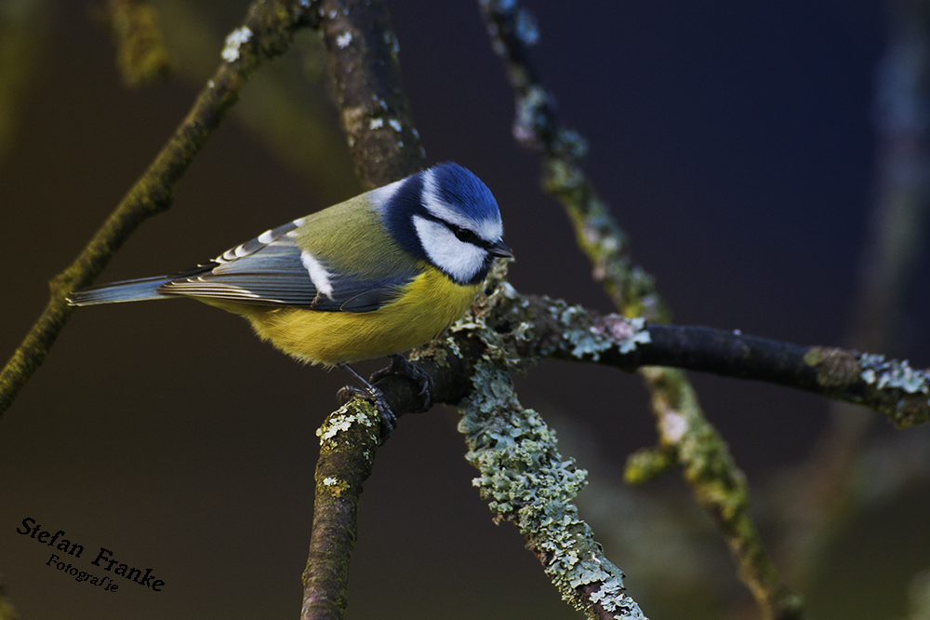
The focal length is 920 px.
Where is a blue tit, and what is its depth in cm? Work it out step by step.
Pixel: (351, 271)
Opposite edges: (68, 301), (499, 237)
Size in the image = √((499 - 68)² + (301 - 237)²) = 436 px
True size ≈ 11.0 cm
Distance from the camera = focal length · true size / size in the image = 920 · 11.0 / 436 = 23.2 cm
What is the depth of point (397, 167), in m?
0.229
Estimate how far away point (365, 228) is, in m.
0.236
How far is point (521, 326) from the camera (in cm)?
20.6
